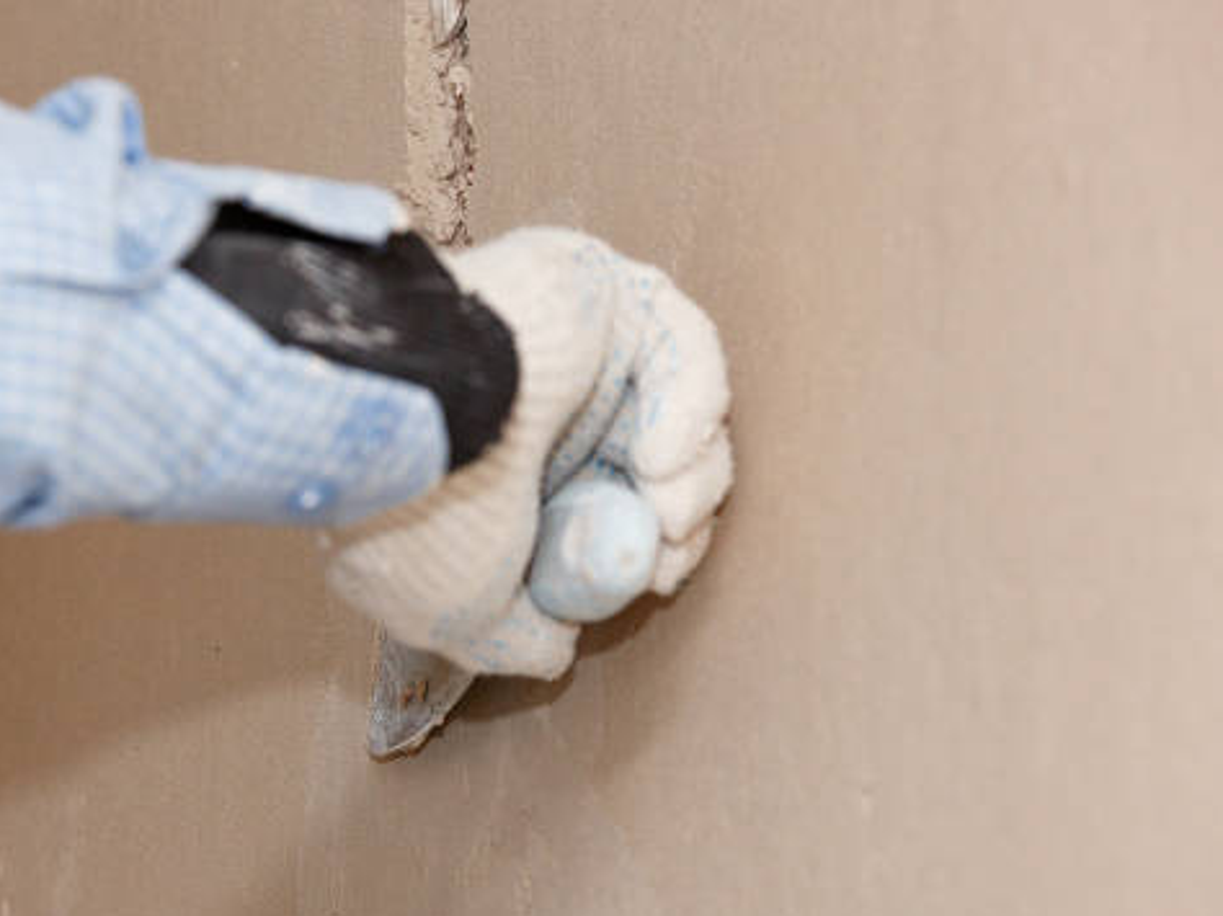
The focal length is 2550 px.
**Question:** Measured side to side, is the white work glove at pixel [556, 432] larger than 50 mm?
[A] Yes
[B] No
**Answer:** [A] Yes

**Question:** What is the direct line distance between the white work glove at pixel [556, 432] and the putty knife at pixel [558, 587]?
[A] 49 mm
[B] 138 mm
[C] 69 mm
[D] 97 mm
**Answer:** [A] 49 mm

**Question:** The white work glove at pixel [556, 432] is how far from the camera?
[A] 1230 mm
[B] 348 mm
[C] 2315 mm
[D] 654 mm
**Answer:** [D] 654 mm

